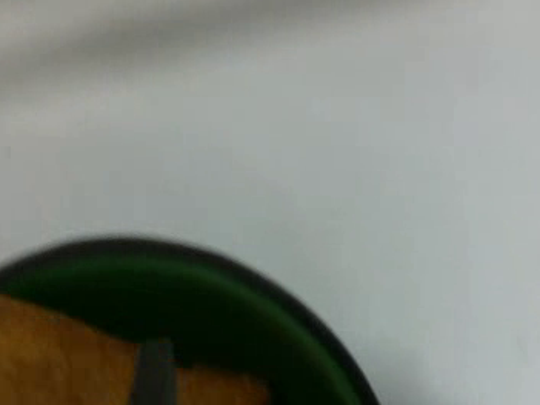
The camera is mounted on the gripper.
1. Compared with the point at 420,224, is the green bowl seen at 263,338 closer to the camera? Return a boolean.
True
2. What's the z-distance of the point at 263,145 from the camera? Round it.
Approximately 0.31 m
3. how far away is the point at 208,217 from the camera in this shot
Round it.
Approximately 0.31 m
